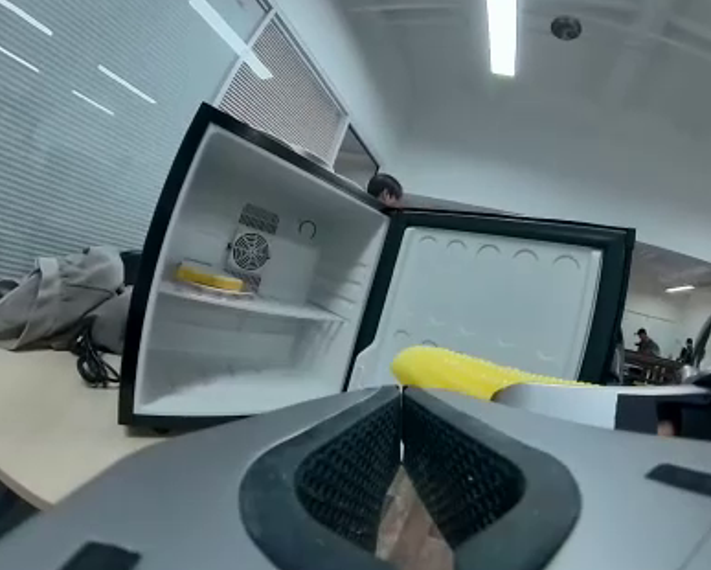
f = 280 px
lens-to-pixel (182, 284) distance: 0.42 meters
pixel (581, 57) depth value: 1.27 meters
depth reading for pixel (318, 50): 1.60 meters
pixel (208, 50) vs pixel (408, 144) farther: pixel (408, 144)
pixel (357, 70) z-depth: 1.97 meters
